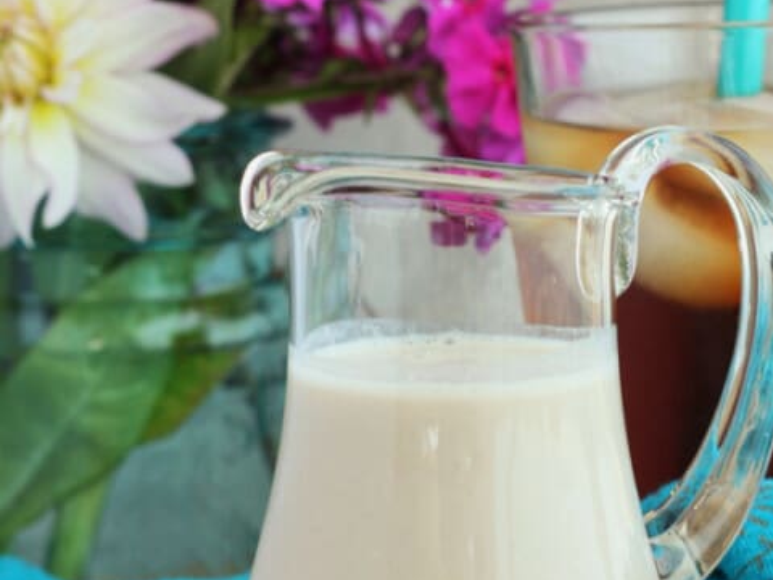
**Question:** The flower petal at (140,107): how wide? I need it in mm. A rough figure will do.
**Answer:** 15 mm

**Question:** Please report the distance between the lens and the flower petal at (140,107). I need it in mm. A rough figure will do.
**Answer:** 611 mm

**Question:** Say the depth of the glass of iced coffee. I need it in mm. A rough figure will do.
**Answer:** 573 mm

